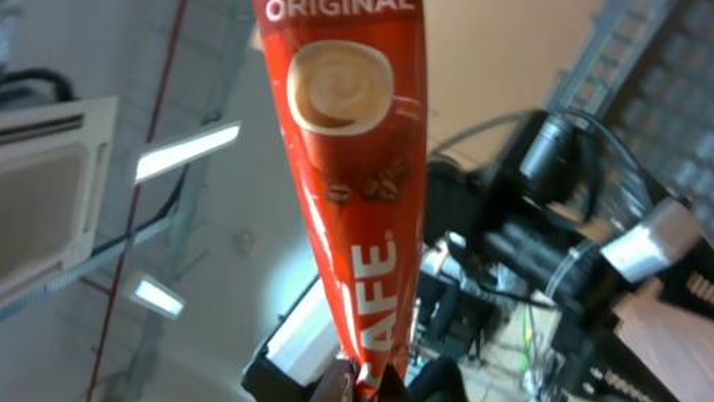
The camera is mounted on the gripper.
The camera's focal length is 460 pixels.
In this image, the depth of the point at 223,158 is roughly 4.779 meters.
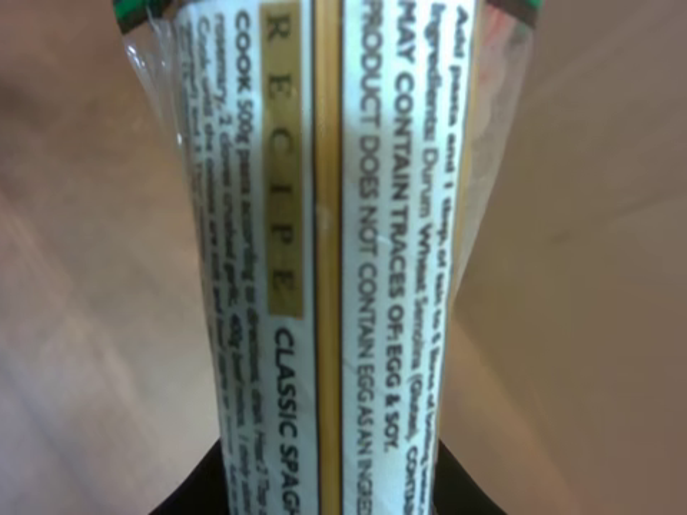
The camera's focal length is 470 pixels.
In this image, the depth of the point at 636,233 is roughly 0.426 meters.
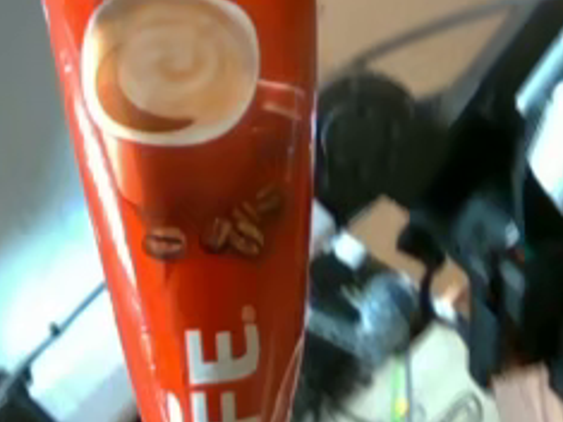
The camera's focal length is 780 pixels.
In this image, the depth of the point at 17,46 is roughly 4.276 meters.
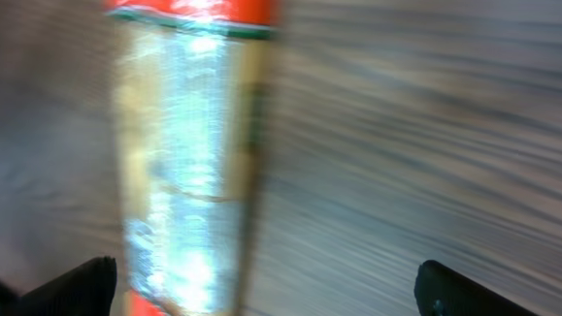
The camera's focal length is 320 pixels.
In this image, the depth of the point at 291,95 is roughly 0.154 meters.
